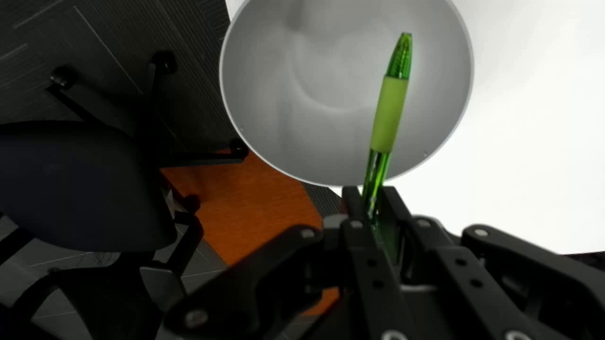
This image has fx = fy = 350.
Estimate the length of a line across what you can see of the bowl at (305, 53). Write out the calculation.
Real span ≈ 16.9 cm
Edge pixels: (221, 93), (470, 93)
Span in pixels = 470 - 221 = 249 px
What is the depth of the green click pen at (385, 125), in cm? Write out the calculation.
Real span ≈ 1.1 cm
Edge pixels: (374, 123), (397, 128)
Span in pixels = √((397 - 374)² + (128 - 123)²) = 24 px
Distance = focal length × real span / span in pixels = 350 × 1.1 / 24 = 16.0 cm
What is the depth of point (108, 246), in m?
0.953
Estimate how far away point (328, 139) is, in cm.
31.7
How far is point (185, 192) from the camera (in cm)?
140.4
